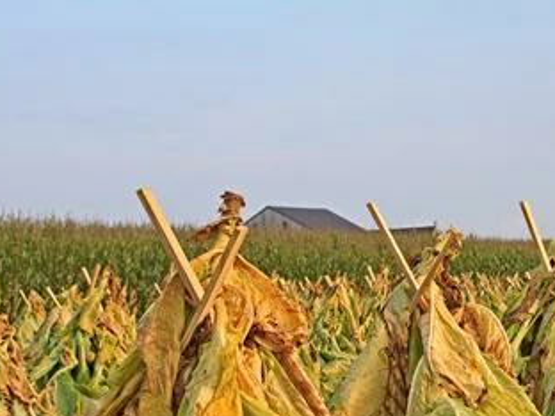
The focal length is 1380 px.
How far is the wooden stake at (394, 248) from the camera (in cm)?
574.6
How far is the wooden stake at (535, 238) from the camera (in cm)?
732.8
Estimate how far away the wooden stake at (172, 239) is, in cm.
375.6
